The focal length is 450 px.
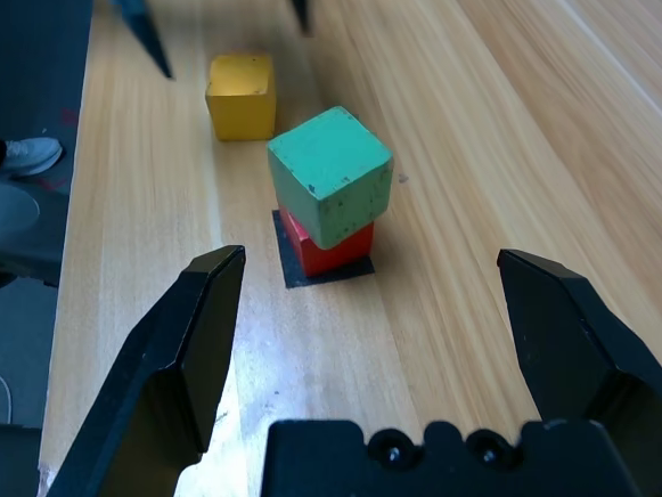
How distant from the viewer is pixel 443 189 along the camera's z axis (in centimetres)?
28.1

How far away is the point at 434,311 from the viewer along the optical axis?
0.775 feet

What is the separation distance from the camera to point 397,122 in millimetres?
317

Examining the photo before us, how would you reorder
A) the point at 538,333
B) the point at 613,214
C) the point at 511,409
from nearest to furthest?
the point at 538,333 < the point at 511,409 < the point at 613,214

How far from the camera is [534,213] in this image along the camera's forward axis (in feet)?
0.870

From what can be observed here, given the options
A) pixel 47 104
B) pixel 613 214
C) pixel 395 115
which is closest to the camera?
pixel 613 214

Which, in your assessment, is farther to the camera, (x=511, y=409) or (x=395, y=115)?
(x=395, y=115)

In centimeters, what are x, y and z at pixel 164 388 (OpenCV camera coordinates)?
(-3.0, 2.5, 8.0)

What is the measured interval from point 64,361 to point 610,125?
366mm

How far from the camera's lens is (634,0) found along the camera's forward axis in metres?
0.387

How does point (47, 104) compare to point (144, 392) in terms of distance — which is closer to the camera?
point (144, 392)

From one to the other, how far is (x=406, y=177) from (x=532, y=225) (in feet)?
0.268

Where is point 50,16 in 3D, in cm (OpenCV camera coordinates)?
(-104.8, -86.8, 165.3)

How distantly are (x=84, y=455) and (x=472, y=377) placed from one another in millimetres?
184

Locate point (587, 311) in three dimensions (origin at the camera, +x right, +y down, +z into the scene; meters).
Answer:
(0.052, 0.013, 0.091)

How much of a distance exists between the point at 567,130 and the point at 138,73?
0.324m

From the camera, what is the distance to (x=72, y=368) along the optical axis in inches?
8.90

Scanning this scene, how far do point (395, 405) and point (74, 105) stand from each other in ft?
4.993

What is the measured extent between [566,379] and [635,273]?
0.186 meters

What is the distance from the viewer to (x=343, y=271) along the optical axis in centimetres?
25.4

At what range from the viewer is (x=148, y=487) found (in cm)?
7.5

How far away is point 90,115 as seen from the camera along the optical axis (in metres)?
0.326

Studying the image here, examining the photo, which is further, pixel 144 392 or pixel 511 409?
pixel 511 409
